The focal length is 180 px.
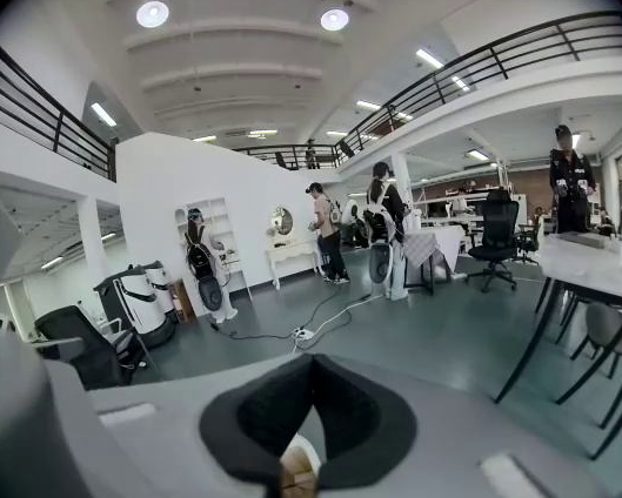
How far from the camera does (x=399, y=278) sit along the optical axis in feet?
6.24

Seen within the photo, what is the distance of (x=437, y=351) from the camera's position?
0.98 meters

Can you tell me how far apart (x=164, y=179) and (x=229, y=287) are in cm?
233.3

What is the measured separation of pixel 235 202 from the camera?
10.405 feet

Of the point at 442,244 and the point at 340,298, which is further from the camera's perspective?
the point at 340,298

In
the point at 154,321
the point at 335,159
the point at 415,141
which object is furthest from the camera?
the point at 335,159

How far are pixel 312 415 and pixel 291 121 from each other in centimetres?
942.4

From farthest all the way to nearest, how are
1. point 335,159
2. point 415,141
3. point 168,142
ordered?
point 335,159, point 415,141, point 168,142

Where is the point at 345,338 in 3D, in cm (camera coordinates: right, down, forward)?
(30.1, 79.3, 142.8)

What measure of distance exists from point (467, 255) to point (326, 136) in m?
8.12

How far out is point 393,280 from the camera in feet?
6.30

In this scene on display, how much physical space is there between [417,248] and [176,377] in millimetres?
2724

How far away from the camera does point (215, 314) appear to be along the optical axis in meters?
2.22

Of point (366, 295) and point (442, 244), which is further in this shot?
point (366, 295)

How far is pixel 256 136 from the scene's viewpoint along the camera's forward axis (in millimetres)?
7133

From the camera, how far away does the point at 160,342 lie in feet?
5.50

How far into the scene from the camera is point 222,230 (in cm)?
306.1

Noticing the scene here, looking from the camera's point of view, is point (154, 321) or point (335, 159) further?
point (335, 159)

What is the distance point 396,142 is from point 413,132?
1.619 feet

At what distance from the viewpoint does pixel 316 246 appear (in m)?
3.60

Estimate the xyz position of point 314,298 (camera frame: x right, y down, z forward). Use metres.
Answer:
(0.049, 0.710, 2.449)

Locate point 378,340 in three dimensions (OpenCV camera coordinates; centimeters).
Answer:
(56.0, 75.3, 130.2)

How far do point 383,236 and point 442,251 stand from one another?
0.63 m
